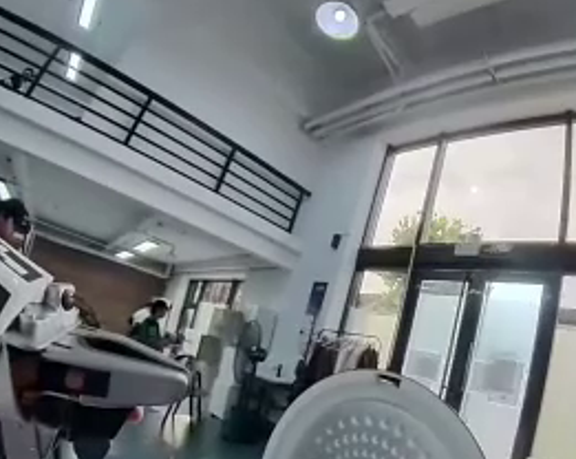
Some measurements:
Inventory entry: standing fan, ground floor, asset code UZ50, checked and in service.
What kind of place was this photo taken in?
It was taken inside a high-ceilinged workspace with white walls and an upper level.
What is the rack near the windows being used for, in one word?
Hanging
Depth estimate for the spot near (371, 429), please. [centimeters] Roughly is fine. Don't use digits.
twenty-six centimetres
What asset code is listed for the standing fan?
The standing fan's asset code is UZ50.
Depth of the spot at pixel (431, 453) from the viewer, in centimeters? Roughly is fine. Don't use digits.
twenty centimetres
Is the spot at pixel (283, 318) less than 250 centimetres from the camera? Yes or no?
no
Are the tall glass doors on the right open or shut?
The glass doors are shut.
